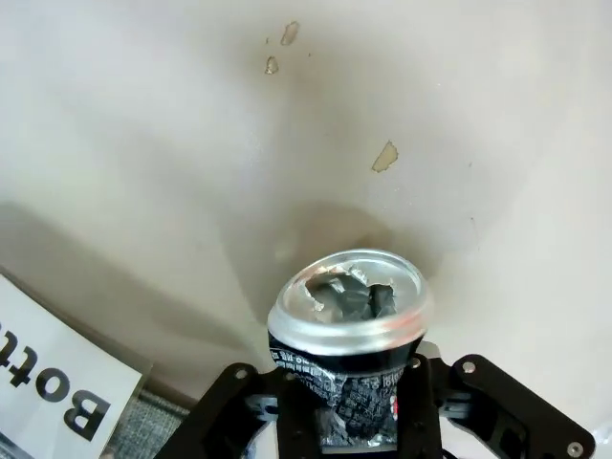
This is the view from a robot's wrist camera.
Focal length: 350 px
Taking the crumpled black can at pixel column 348, row 324 as the reference, the point at column 448, row 165 is farther away by 3.1 cm.
The distance of the point at column 448, row 165 from the crumpled black can at pixel column 348, row 324 is about 7.5 cm.
The point at column 593, row 256 sits 14.3 cm from the camera.
The point at column 215, row 129 is more remote from the camera than the point at column 247, row 403 by 2.1 cm.
Comparing the point at column 162, row 381 and the point at column 332, row 439, the smaller distance from the camera belongs to the point at column 332, row 439.
The real-world distance between the point at column 593, row 256 and the point at column 39, row 68 is approximately 29.1 cm.
The point at column 39, row 68 sits 10.8 cm from the camera.
A string stretched from the point at column 215, row 129 to the point at column 332, row 439 would measure 11.4 cm.
